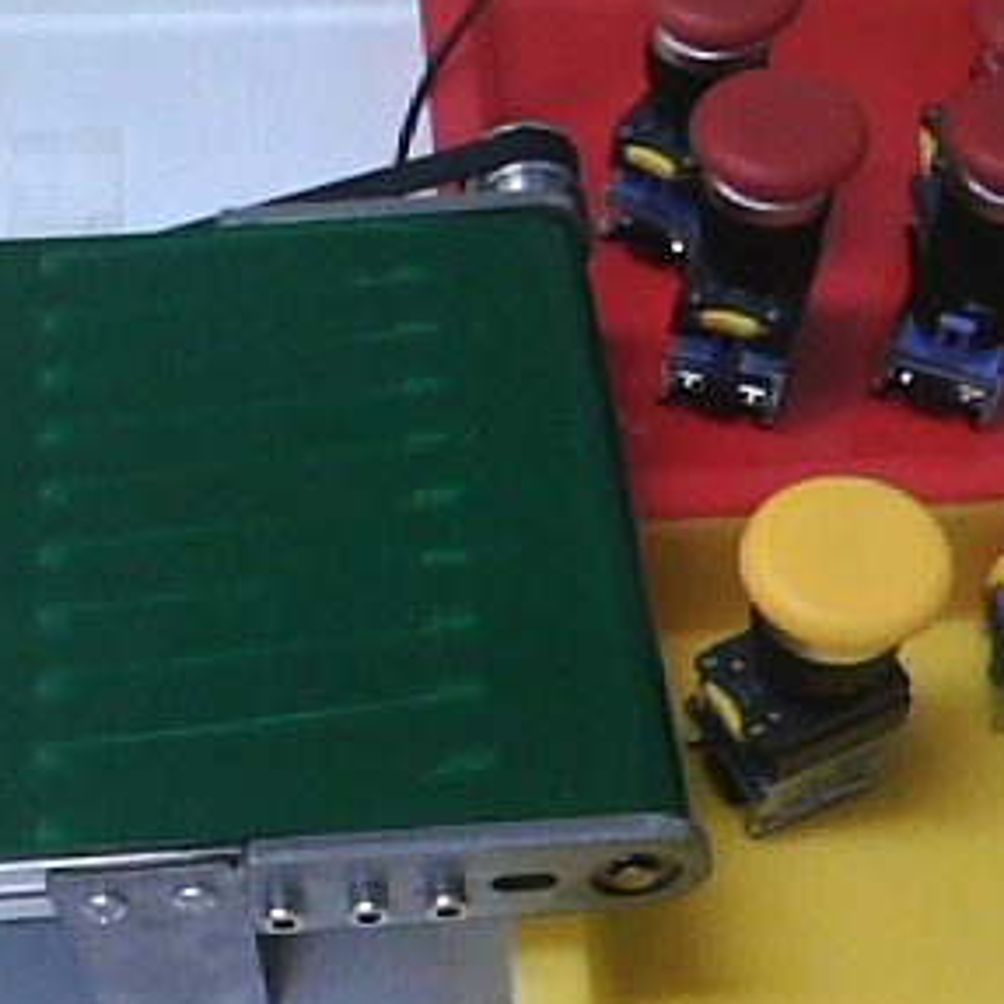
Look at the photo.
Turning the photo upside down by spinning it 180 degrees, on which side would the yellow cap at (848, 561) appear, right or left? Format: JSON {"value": "left"}
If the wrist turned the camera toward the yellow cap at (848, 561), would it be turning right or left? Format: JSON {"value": "right"}
